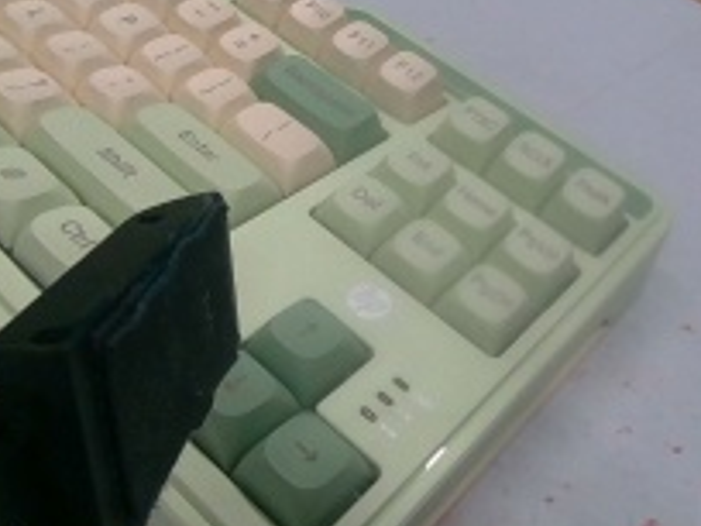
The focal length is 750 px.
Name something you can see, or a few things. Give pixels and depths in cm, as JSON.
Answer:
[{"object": "keyboard", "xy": [77, 60], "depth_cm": 20.1}]

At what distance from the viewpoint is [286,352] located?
0.501 ft

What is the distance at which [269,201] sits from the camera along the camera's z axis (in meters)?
0.184

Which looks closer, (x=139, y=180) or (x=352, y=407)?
(x=352, y=407)

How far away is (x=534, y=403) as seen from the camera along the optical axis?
0.179 metres

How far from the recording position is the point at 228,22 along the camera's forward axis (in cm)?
22.2

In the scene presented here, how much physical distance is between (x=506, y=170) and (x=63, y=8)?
0.136 metres

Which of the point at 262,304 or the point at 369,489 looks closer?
the point at 369,489

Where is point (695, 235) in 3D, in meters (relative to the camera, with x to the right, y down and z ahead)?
(0.123, -0.009, 0.252)

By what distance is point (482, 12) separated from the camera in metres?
0.340

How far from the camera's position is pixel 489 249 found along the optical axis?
0.180 meters

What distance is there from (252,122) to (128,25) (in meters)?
0.052

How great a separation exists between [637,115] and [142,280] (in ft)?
0.896

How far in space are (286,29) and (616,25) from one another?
0.689ft

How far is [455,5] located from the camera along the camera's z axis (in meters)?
0.340

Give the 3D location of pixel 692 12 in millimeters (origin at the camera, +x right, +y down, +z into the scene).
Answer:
(194, -143, 395)

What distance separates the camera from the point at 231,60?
21.2cm
